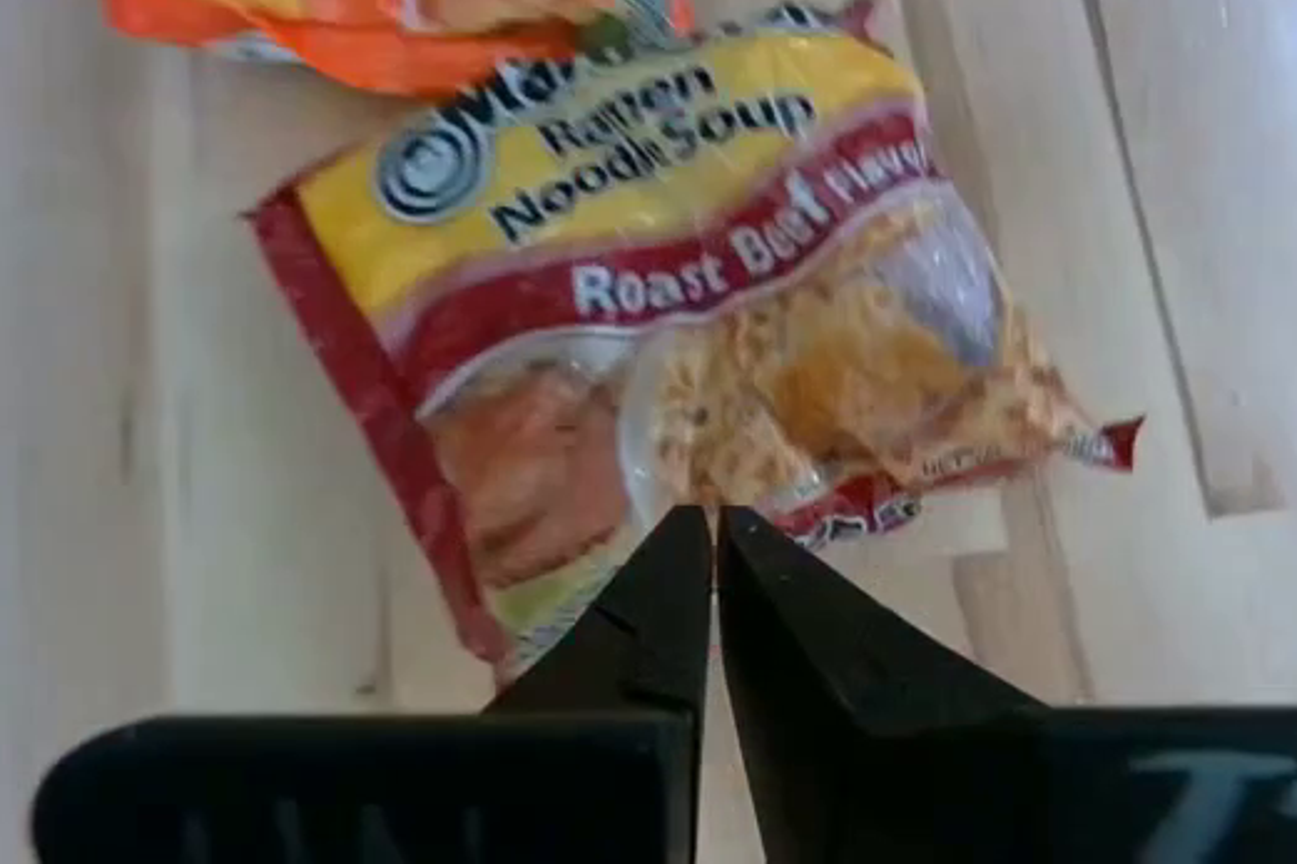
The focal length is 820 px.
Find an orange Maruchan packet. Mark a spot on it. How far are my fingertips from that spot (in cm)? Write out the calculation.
Where the fingertips would meet: pixel (728, 549), depth ≈ 10.9 cm
Orange Maruchan packet: pixel (402, 43), depth ≈ 16.7 cm
Ahead = object depth - fingertip depth = 16.7 - 10.9 = 5.8 cm
Right of the fingertips ≈ -6.2 cm
Down from the fingertips ≈ -9.4 cm
Distance = sqrt(ahead^2 + right^2 + down^2) = sqrt(5.8^2 + (-6.2)^2 + (-9.4)^2) = 12.7 cm
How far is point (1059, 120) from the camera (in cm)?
18.8
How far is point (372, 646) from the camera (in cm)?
16.9
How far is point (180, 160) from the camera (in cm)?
18.5
